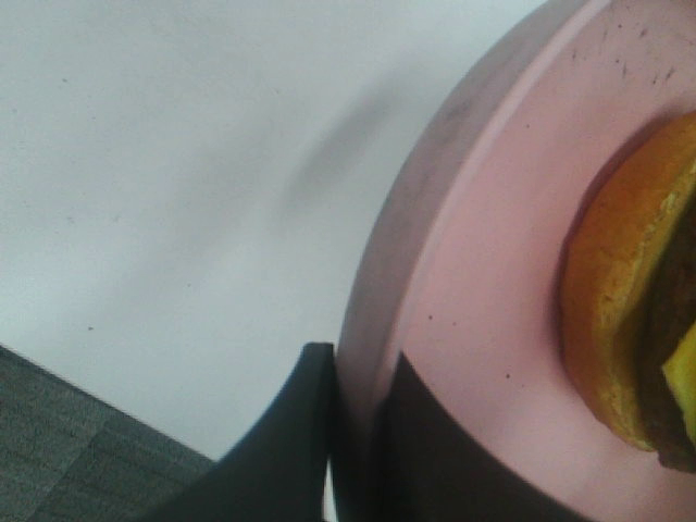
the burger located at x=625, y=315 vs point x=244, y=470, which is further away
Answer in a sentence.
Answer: Of the burger located at x=625, y=315 and point x=244, y=470, the camera is farther from the burger located at x=625, y=315.
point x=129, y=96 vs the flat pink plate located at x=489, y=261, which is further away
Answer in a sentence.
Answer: Of point x=129, y=96 and the flat pink plate located at x=489, y=261, the camera is farther from point x=129, y=96.
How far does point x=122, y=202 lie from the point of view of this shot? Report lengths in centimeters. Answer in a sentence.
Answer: Seen from the camera, point x=122, y=202 lies at a depth of 21.3cm.
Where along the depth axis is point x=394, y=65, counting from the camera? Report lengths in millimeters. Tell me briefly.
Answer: The depth of point x=394, y=65 is 271mm.
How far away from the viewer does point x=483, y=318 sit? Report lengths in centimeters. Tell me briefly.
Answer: The camera is separated from point x=483, y=318 by 13.3cm.
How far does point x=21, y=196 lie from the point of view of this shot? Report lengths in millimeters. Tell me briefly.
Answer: Point x=21, y=196 is at a depth of 194mm.
